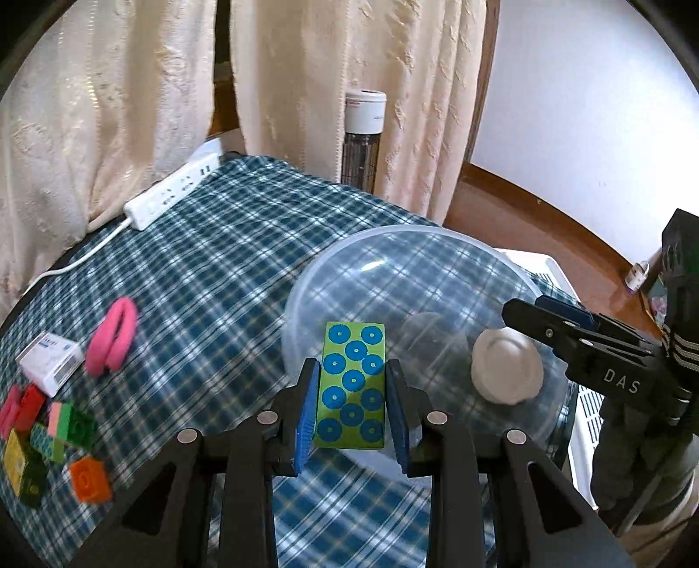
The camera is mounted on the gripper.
The distance from the camera to pixel (323, 245) is 27.7 cm.
The vector from pixel (468, 185) to pixel (138, 246) has a length of 247.6 cm.
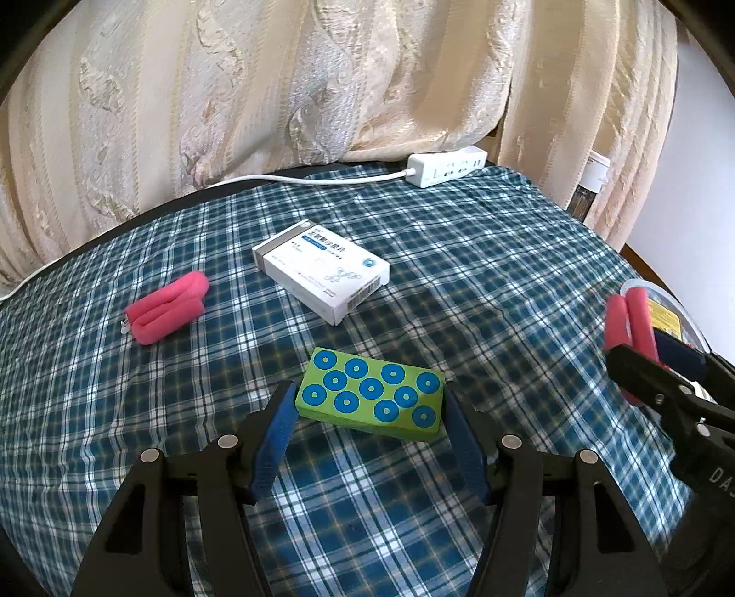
The distance from the camera to pixel (499, 252) is 27.4 cm.
The vector from pixel (499, 252) to pixel (202, 200) has a length of 38.7 cm.
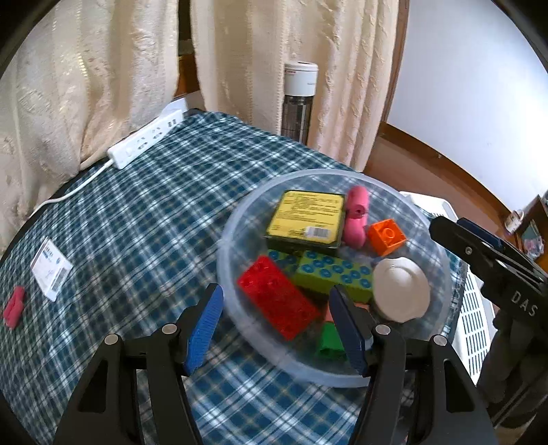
The distance from the camera to pixel (299, 293) is 14.9 cm.
The vector from pixel (299, 293) to pixel (204, 255) has a length of 10.6 cm.
